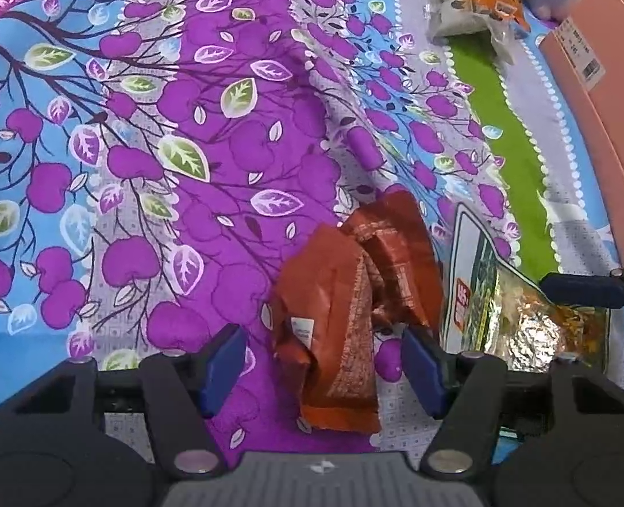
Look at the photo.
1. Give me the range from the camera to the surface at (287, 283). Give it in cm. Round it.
15 centimeters
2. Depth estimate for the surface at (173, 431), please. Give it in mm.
69 millimeters
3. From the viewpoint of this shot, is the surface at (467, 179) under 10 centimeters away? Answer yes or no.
no
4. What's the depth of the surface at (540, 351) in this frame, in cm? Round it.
21 centimeters
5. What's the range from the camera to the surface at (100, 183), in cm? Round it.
17 centimeters
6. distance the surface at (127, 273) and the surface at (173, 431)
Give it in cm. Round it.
10 centimeters
